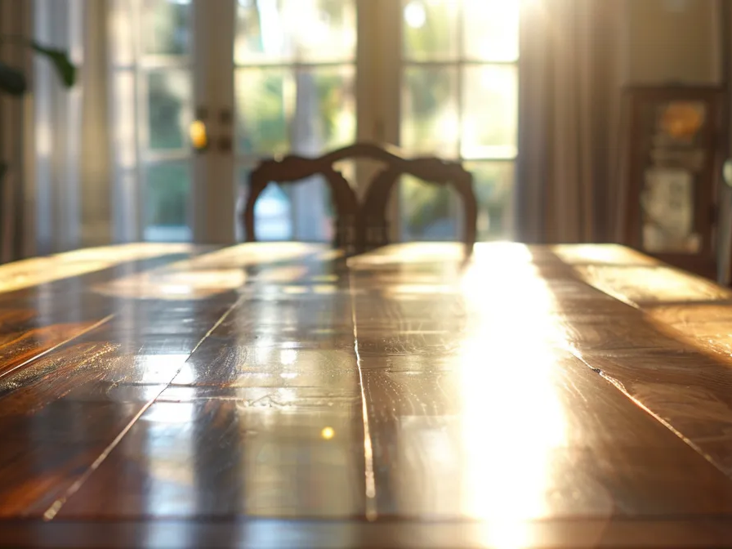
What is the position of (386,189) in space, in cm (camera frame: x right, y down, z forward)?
(5, -19, 255)

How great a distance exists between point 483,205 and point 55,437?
3.84 metres

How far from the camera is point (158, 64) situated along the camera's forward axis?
445 centimetres

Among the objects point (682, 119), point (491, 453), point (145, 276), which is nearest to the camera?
point (491, 453)

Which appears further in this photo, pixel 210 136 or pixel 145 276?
pixel 210 136

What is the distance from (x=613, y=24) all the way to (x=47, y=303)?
11.1 ft

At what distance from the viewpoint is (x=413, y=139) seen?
4353 mm

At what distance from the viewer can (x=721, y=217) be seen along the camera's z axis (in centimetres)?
424

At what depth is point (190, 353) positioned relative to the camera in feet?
2.98

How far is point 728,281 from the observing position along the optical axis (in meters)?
1.88

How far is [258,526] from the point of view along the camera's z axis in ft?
1.48

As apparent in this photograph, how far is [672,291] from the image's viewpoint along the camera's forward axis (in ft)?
4.66

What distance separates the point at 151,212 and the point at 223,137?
1.44 feet

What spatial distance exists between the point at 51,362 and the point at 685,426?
48 centimetres

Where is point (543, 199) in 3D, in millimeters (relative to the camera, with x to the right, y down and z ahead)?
(669, -281, 4238)

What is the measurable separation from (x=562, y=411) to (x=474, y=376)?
5.3 inches

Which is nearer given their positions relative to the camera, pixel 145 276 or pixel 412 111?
pixel 145 276

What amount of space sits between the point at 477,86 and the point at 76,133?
1594 millimetres

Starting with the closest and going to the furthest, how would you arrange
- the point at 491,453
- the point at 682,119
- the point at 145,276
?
1. the point at 491,453
2. the point at 145,276
3. the point at 682,119

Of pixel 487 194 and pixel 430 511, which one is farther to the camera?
pixel 487 194

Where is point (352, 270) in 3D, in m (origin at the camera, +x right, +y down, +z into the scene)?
(-0.02, -0.01, 1.80)

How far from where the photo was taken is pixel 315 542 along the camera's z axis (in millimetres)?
439

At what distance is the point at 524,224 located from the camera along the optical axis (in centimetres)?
426
